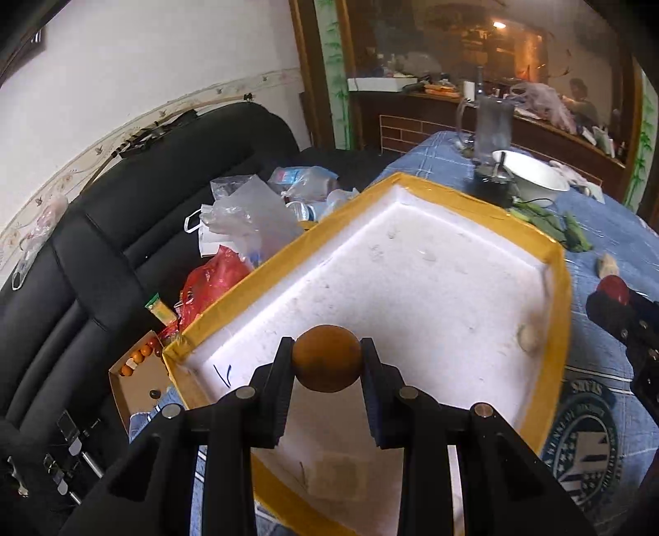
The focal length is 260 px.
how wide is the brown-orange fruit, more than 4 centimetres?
No.

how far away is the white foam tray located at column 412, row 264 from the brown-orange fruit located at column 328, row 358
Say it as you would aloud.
Seventeen centimetres.

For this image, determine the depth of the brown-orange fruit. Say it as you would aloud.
Ten centimetres.

